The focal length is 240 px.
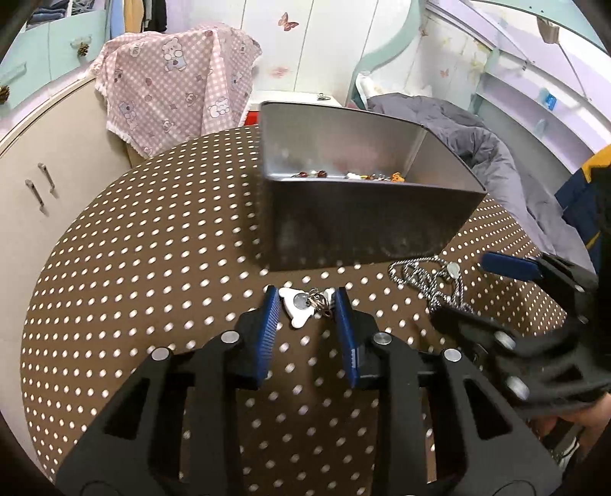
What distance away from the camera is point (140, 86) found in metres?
0.56

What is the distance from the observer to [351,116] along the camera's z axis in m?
0.16

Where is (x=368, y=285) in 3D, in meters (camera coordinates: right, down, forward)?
(0.039, 0.031, 0.142)

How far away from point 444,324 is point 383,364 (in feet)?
0.24

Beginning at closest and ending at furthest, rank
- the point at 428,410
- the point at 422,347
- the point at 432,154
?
1. the point at 428,410
2. the point at 422,347
3. the point at 432,154

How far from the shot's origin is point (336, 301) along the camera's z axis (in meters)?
0.11

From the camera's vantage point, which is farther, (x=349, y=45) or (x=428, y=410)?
(x=349, y=45)

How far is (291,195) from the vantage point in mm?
90

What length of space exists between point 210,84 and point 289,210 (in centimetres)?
77.2

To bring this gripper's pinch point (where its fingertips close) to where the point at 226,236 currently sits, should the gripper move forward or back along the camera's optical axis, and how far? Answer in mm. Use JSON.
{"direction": "forward", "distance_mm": 19}

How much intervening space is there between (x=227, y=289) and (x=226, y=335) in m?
0.05

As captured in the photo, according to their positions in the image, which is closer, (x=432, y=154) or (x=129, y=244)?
(x=129, y=244)

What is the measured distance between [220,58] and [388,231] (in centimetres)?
79.8

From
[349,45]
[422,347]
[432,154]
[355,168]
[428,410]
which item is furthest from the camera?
[349,45]

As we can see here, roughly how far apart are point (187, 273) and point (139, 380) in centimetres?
8.4

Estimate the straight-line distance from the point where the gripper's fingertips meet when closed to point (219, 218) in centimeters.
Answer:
8.2

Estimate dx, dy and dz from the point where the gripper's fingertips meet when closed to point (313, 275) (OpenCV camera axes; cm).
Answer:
(0.4, -1.1, 1.0)

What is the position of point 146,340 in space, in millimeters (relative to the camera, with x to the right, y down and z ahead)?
(-86, 56, 95)

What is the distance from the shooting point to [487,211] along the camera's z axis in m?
0.23

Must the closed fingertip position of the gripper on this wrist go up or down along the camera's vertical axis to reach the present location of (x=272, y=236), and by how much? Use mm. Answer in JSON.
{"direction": "up", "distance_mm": 35}

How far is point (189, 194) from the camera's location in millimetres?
169

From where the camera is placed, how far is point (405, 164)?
0.20 metres

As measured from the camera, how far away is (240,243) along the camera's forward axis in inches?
5.81

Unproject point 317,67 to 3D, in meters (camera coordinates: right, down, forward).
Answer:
(0.072, -1.090, 1.241)

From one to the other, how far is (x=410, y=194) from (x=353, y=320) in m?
0.06

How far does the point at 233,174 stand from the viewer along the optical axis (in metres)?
0.19

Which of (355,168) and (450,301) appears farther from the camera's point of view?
(355,168)
